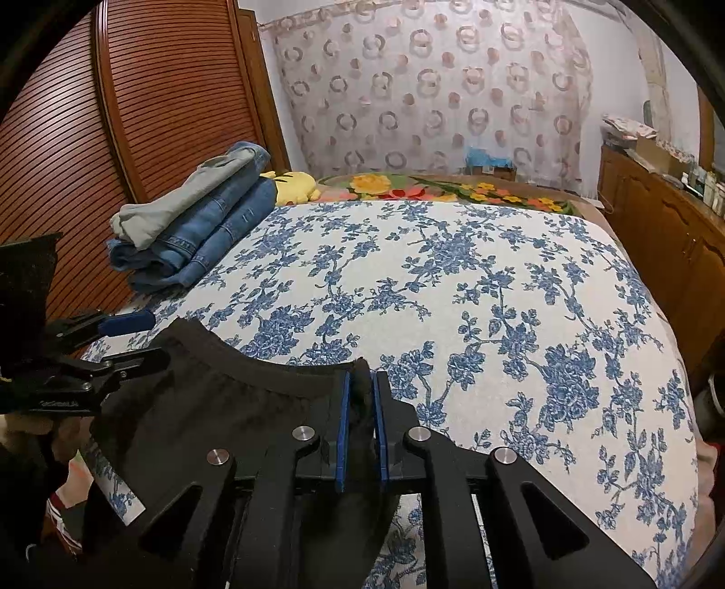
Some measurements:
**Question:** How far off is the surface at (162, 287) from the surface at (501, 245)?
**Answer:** 46.3 centimetres

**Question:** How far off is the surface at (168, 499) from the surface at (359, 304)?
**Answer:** 23.9 centimetres

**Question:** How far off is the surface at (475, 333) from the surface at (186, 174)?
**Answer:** 115.6 centimetres

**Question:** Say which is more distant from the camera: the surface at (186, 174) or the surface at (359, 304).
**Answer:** the surface at (186, 174)

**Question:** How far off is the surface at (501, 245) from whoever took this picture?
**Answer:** 31.0 centimetres

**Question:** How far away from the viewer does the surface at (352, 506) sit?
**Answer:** 13.0 centimetres

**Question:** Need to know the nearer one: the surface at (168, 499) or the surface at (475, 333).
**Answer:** the surface at (168, 499)

